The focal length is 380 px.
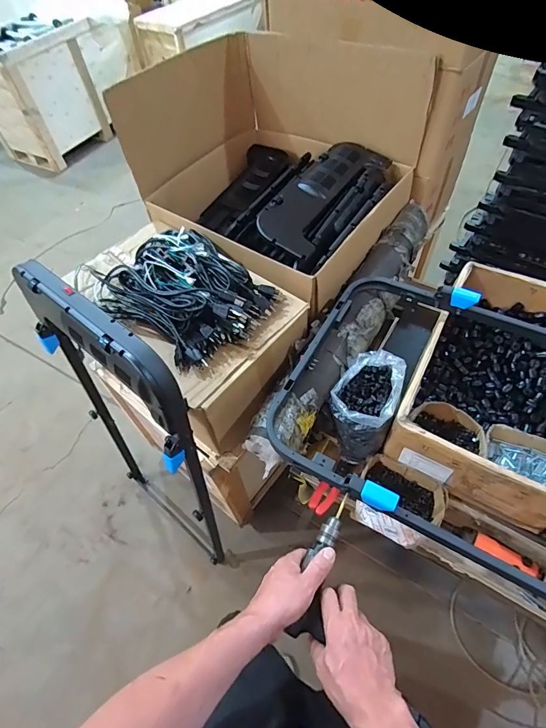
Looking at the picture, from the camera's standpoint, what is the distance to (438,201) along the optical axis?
1.295 meters

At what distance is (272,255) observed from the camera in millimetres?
938

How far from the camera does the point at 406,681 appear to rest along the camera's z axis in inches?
48.48

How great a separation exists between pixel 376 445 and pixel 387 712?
0.488 meters

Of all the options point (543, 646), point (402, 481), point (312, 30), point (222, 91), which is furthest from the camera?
point (543, 646)

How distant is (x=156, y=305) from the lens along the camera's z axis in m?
0.807

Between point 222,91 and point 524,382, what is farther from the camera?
point 222,91

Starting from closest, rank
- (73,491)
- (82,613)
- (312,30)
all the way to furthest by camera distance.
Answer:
1. (312,30)
2. (82,613)
3. (73,491)

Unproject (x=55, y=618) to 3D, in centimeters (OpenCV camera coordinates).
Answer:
(-76.9, 90.0, 134.5)

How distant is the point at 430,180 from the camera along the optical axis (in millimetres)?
1115

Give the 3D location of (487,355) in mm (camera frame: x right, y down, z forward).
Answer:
(548, -22, 972)

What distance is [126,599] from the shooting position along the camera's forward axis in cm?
139.7

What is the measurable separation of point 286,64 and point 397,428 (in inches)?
41.97

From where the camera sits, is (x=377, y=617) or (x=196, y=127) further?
(x=377, y=617)

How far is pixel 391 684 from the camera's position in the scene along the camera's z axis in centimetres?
47.3

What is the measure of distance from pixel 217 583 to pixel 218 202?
4.338ft

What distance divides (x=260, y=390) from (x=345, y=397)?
189mm

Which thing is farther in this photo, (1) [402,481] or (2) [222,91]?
(2) [222,91]

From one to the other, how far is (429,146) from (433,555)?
101.4cm

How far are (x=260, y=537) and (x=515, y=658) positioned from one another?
0.883 metres

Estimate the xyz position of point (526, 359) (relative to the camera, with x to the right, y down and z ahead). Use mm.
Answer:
(623, -12, 936)

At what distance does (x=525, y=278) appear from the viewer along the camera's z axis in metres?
0.952

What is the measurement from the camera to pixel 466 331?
39.52 inches
